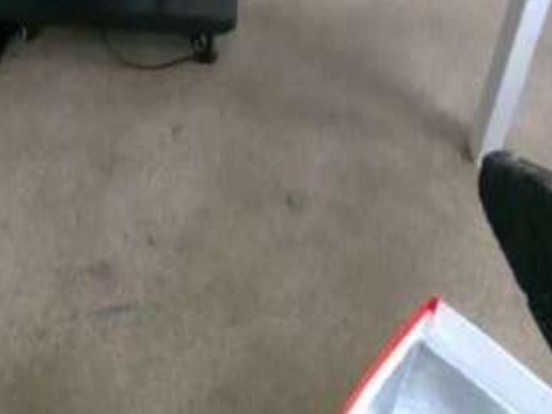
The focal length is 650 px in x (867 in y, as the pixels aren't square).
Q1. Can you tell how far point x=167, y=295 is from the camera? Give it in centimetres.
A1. I'd estimate 78.6 centimetres.

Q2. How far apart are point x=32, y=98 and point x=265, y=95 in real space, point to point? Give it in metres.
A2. Best guess: 0.378 metres.

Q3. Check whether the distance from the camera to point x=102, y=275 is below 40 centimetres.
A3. no

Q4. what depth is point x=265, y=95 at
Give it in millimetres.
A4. 1054 millimetres, roughly.

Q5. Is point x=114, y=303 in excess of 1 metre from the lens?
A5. no

